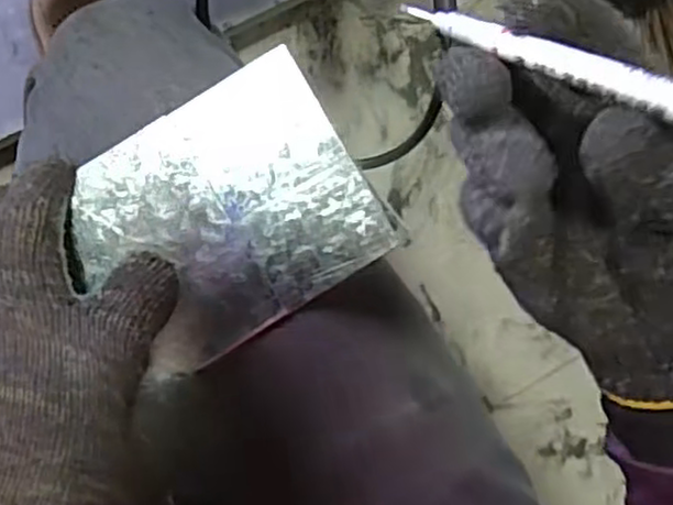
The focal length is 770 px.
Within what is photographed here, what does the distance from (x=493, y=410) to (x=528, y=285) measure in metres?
0.695

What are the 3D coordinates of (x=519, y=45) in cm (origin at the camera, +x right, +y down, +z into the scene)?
(6.0, -6.9, 25.7)

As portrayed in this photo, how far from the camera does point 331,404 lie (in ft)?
1.138

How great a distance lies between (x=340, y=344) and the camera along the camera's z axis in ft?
1.134

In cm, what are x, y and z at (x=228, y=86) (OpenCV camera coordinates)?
(-4.7, -7.1, 32.0)

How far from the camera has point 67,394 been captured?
0.822 ft

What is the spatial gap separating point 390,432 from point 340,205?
10.1 cm

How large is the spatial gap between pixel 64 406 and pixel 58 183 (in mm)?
95

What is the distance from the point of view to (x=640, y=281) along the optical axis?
0.937 feet

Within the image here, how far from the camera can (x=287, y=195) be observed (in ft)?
1.085

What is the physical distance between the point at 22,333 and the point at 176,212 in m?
0.091

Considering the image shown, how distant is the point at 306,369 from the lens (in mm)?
343

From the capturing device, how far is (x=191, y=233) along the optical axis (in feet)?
1.077

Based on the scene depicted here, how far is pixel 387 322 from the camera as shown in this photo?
1.168ft

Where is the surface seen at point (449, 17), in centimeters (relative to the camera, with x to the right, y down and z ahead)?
(3.9, -8.4, 27.1)

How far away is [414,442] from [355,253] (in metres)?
0.086

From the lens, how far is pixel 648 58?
1037 mm
